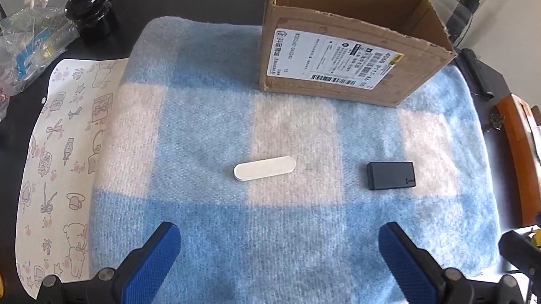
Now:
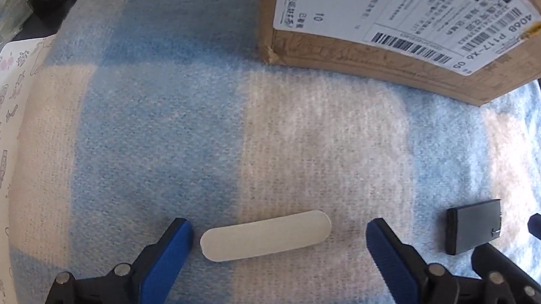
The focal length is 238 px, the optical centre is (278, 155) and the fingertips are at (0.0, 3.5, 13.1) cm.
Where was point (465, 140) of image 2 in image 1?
[379, 126]
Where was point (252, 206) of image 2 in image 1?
[257, 155]
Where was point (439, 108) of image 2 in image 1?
[360, 110]
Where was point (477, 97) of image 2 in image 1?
[389, 101]
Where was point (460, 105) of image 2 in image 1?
[378, 107]
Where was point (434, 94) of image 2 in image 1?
[358, 102]
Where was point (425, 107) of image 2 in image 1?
[350, 109]
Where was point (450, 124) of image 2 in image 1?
[367, 118]
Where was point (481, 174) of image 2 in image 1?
[395, 147]
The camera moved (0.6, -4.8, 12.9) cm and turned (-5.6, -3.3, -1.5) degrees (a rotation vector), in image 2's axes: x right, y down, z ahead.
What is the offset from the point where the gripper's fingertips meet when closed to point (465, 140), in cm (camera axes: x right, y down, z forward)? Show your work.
Match in image 1: (379, 126)
Lens distortion: too large to triangulate
Depth ~ 13.8 cm
Right of the camera ~ 14.2 cm
Down from the camera ~ -1.2 cm
Offset = (right, down, depth) - fingertips = (14.2, -1.2, 13.8) - (0.0, 3.5, 13.1) = (14.2, -4.7, 0.7) cm
If I closed now, would that point be between the fingertips? no
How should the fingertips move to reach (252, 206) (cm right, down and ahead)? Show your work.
Match in image 1: (257, 155)
Lens distortion: small
Corrected for the turn = (257, 155) rotated by (5.6, 3.3, 1.5) degrees = (271, 131)
Parallax in y = 131 - 206 = -75 px
Pixels from centre = 131 - 155 = -24 px
Depth = (focal length * move down - pixels from centre * move ahead) / parallax = (238 * (-4.8) - (-24) * 12.9) / (-75) = (-1142.4 - (-309.6)) / (-75) = -832.8 / (-75) = 11.1 cm
Right of the camera = (x - centre x) * depth / focal length = (252 - 278) * 11.1 / 238 = -1.2 cm
Down from the camera = (y - centre y) * depth / focal length = (206 - 155) * 11.1 / 238 = 2.4 cm
Offset = (right, down, depth) - fingertips = (-1.2, 2.4, 11.1) - (0.0, 3.5, 13.1) = (-1.2, -1.1, -2.0) cm
If I closed now, would that point be between the fingertips? maybe
